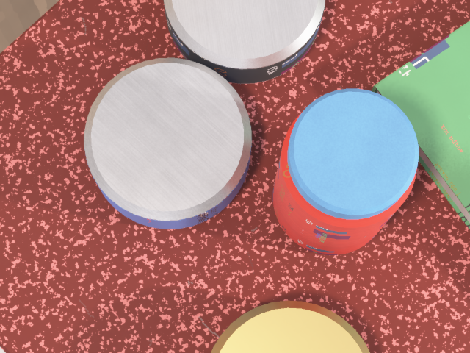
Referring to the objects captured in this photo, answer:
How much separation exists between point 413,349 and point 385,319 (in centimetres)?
2.1

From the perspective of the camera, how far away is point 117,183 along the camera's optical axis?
0.554 m

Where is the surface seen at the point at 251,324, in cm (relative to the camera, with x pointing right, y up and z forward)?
(0.8, -7.2, 54.1)

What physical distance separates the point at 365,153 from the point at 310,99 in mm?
127

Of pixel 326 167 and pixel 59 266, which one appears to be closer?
pixel 326 167

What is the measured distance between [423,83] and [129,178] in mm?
162

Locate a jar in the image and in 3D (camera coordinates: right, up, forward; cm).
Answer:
[344,170], at (4.7, 0.2, 47.7)

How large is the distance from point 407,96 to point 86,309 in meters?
0.201

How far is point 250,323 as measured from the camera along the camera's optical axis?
54.1cm

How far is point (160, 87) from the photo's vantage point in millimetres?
565

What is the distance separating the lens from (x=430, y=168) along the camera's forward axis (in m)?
0.590

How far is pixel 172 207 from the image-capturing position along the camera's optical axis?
1.811ft

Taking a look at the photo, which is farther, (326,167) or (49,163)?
(49,163)

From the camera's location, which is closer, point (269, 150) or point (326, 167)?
point (326, 167)

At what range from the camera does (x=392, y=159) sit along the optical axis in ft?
1.569

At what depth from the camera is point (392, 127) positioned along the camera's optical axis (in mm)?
481

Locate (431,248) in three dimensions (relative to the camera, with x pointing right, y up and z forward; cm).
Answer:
(10.3, -3.8, 58.5)

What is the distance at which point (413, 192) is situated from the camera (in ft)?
1.938
